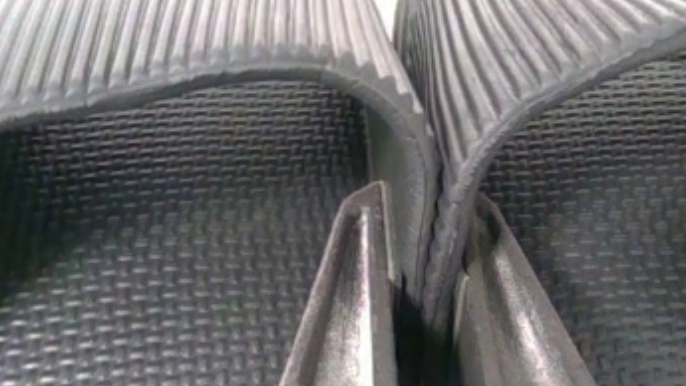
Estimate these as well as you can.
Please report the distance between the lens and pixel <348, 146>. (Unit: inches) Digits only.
9.6

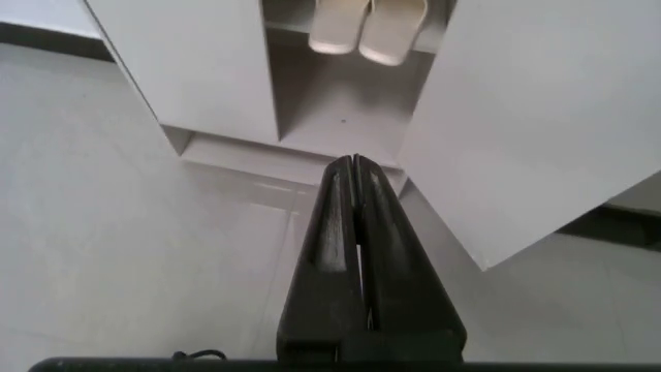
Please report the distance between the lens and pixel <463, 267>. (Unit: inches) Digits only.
26.8

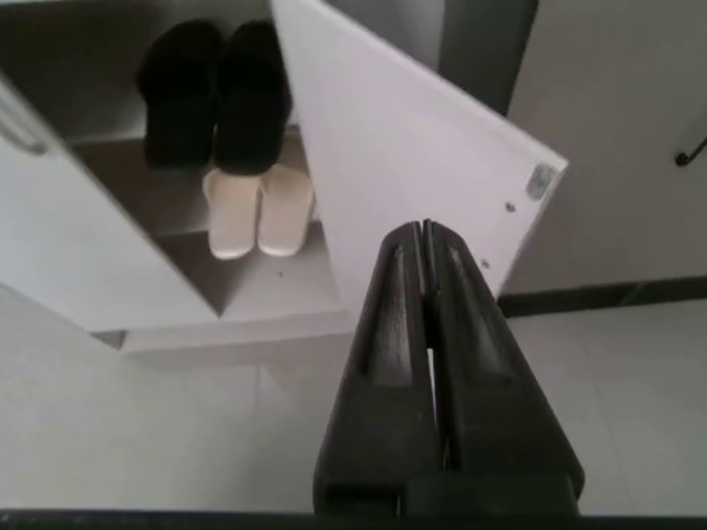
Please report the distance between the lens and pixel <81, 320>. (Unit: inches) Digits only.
38.3

